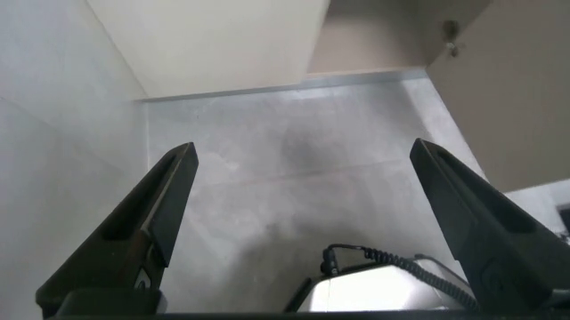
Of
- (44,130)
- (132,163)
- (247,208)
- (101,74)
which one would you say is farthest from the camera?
(247,208)

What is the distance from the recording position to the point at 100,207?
492mm

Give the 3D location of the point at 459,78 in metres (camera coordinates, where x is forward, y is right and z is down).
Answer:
(0.708, 0.434, -0.211)

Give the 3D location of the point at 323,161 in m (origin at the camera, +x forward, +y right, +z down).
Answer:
(0.819, 0.114, -0.007)

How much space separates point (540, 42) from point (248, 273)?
765 millimetres

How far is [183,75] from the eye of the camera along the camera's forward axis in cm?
61.9

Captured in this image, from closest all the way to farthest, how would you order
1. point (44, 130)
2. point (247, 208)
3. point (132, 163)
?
point (44, 130), point (132, 163), point (247, 208)

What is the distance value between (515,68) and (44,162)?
2.717ft

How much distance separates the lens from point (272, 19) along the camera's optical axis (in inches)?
20.48

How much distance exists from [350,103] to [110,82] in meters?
0.631

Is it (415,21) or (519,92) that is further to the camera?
(415,21)

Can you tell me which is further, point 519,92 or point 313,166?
point 313,166

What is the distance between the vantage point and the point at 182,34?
0.512 meters

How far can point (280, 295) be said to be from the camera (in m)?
0.700

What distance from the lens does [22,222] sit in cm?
32.6

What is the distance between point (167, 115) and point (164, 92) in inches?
5.35

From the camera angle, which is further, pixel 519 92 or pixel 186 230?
pixel 186 230

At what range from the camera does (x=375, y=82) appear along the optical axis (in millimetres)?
873

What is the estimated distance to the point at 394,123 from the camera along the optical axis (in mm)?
885

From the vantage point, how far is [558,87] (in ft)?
1.687

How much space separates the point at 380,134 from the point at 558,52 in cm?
42.6

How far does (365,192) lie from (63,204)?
671 mm

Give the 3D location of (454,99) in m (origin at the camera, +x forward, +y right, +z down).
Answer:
(0.733, 0.438, -0.166)
